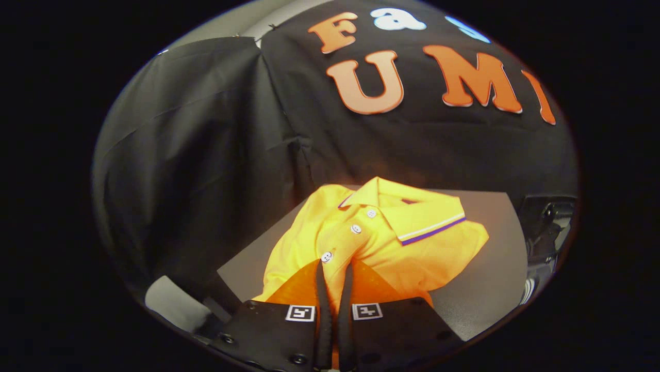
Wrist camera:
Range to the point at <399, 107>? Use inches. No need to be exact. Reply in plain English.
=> The point at <399, 107> appears at a camera distance of 23 in.
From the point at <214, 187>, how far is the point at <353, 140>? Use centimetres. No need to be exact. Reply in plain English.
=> From the point at <214, 187> to the point at <353, 140> it is 68 cm.
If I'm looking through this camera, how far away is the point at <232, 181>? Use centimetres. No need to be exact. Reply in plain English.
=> From the lens, the point at <232, 181> is about 62 cm away.
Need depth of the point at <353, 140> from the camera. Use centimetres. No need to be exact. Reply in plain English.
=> From the lens, the point at <353, 140> is about 81 cm away.
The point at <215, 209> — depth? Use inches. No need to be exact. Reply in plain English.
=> The estimated depth of the point at <215, 209> from the camera is 22 in.
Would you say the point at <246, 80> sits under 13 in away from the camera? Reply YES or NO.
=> NO.
